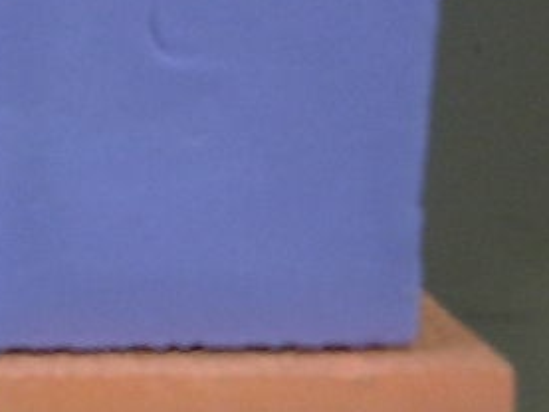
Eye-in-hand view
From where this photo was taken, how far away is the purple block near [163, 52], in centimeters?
9.5 cm
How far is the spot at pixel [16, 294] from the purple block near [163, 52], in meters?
0.031 m
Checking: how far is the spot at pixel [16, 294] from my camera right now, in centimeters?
10.0 cm
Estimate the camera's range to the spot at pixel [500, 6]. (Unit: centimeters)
16.2 cm
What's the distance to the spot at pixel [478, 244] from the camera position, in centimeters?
17.2 cm
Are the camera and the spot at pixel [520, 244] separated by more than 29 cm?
Nope
